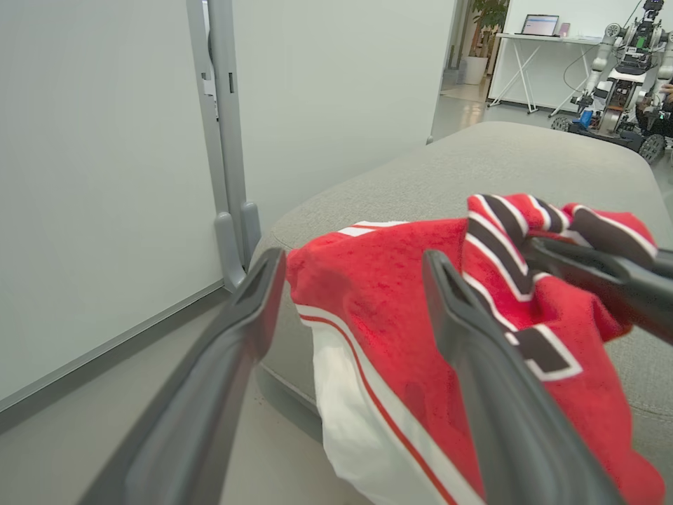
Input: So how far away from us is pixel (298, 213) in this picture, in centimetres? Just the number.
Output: 52.6
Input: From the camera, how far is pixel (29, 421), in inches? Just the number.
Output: 22.1
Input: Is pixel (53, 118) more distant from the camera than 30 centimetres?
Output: yep
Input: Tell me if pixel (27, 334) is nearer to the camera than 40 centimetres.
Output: nope
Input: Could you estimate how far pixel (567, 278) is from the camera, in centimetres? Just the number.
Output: 13.0
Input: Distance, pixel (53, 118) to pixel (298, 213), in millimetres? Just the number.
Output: 363
